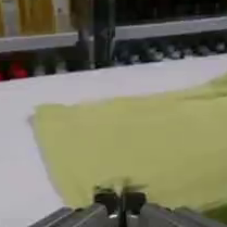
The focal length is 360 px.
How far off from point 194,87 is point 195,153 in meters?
0.171

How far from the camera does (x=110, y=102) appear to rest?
46.5 centimetres

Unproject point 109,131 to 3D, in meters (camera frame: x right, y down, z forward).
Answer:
(-0.005, 0.020, 0.399)

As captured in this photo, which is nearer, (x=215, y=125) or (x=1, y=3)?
(x=215, y=125)

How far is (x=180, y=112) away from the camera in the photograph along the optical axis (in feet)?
1.409

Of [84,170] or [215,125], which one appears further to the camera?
[215,125]

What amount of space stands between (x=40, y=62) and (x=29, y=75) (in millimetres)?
103

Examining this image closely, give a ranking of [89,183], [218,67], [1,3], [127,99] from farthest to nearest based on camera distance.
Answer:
[1,3] > [218,67] > [127,99] > [89,183]

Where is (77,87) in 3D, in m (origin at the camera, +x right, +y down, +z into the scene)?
(-0.053, -0.038, 0.522)

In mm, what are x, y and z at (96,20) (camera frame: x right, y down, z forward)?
(-48, -252, 964)

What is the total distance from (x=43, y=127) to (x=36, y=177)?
0.285ft

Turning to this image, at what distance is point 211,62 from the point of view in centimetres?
61.3

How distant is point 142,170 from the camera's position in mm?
317

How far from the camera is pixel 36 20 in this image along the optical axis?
101.9cm

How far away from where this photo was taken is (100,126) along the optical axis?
410mm

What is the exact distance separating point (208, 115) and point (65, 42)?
2.263ft

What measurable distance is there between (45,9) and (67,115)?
0.671m

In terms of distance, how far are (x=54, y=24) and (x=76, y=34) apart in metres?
0.070

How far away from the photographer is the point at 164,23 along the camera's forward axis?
110.5 cm

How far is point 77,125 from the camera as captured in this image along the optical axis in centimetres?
41.2

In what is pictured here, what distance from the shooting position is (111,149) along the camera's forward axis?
0.364 meters

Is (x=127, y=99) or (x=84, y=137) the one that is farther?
(x=127, y=99)

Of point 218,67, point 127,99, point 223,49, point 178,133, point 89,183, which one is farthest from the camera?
point 223,49
